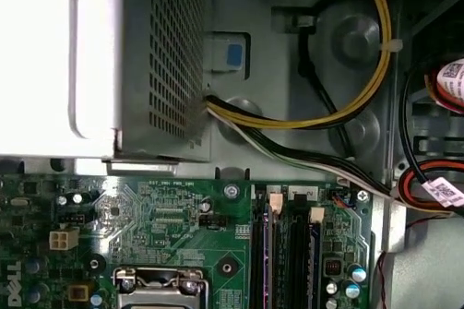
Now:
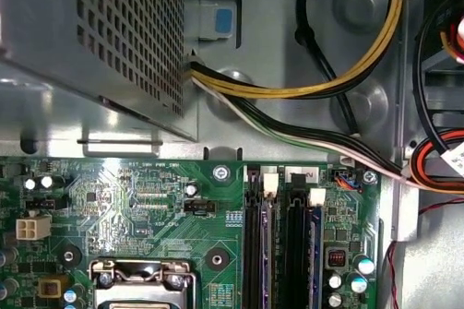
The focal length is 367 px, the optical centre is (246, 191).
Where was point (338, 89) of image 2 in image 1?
[336, 122]
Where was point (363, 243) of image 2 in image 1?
[357, 254]
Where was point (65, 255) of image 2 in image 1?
[91, 263]
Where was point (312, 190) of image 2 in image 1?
[312, 208]
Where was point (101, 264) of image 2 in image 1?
[123, 271]
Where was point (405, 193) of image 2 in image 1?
[394, 209]
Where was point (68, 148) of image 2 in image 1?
[94, 167]
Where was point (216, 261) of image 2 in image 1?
[226, 269]
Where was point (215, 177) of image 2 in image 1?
[226, 195]
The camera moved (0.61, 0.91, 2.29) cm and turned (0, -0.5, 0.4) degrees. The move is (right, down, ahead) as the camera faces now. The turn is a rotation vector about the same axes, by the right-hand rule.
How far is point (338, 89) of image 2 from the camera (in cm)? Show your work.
Same point in image 1: (336, 122)
Lens distortion: small
Without the rotation = (336, 122) rotated by (0, 0.5, -0.4) degrees = (339, 121)
Disparity in y = 121 - 89 = 32 px
Pixels from centre = 121 - 191 = -70 px
Depth = (focal length · move down - pixels from centre · move ahead) / disparity = (367 · 0.91 - (-70) · 2.29) / 32 = (333.97 - (-160.3)) / 32 = 494.27 / 32 = 15.4 cm
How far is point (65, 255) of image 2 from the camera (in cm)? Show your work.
Same point in image 1: (91, 263)
Lens distortion: small
Without the rotation = (91, 263) rotated by (0, 0.5, -0.4) degrees = (95, 264)
Disparity in x = 95 - 65 = 30 px
Pixels from centre = 95 - 246 = -151 px
Depth = (focal length · move right - pixels from centre · move ahead) / disparity = (367 · 0.61 - (-151) · 2.29) / 30 = (223.87 - (-345.79)) / 30 = 569.66 / 30 = 19.0 cm
